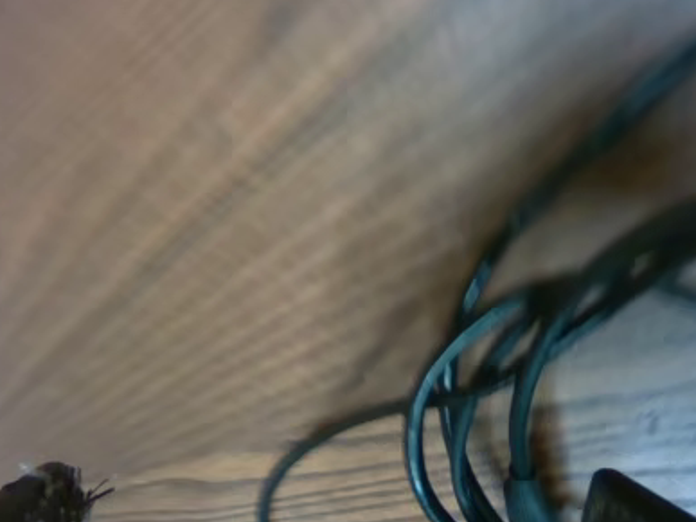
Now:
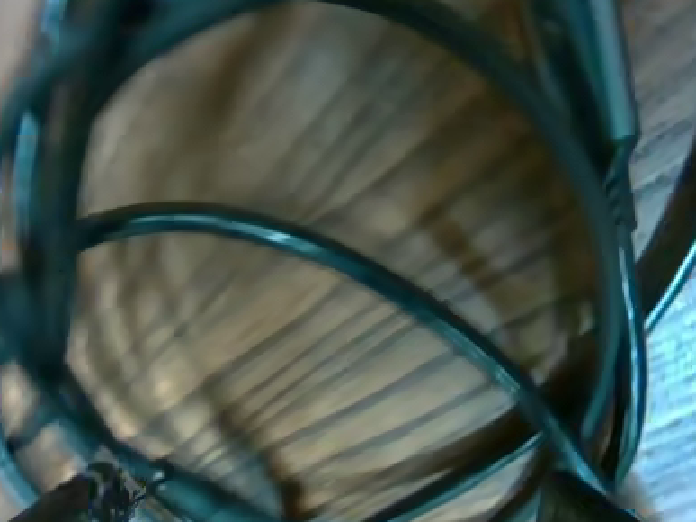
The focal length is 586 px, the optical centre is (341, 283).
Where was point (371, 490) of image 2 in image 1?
out of view
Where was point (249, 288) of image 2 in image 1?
[617, 353]
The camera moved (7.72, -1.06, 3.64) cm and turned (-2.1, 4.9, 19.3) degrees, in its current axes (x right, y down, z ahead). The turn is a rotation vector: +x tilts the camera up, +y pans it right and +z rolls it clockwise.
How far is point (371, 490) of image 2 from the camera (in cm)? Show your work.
Same point in image 1: out of view, so can't triangulate
Estimated depth ≈ 13.5 cm
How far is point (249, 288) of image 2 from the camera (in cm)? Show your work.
Same point in image 1: (617, 353)
Lens distortion: small
With the camera's turn undone = (617, 353) rotated by (2.1, -4.9, -19.3) degrees = (562, 246)
Shift in x = 562 - 249 = 313 px
Pixels from centre = 562 - 341 = 221 px
Depth = (focal length * move right - pixels from centre * move ahead) / shift = (586 * 7.72 - 221 * 3.64) / 313 = (4523.92 - 804.44) / 313 = 3719.48 / 313 = 11.9 cm
